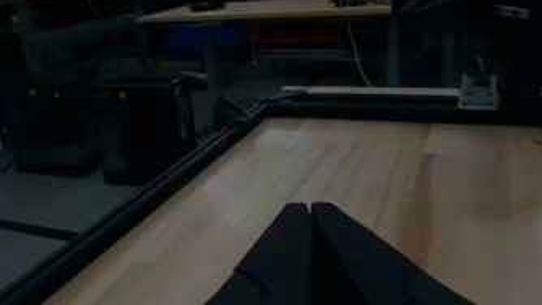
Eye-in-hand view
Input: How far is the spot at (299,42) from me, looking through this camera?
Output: 3.80 meters
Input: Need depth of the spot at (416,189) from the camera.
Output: 0.55 meters
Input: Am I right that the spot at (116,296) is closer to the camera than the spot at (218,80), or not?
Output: yes
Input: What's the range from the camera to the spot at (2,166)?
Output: 3.12 meters
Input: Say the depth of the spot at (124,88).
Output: 2.56 meters
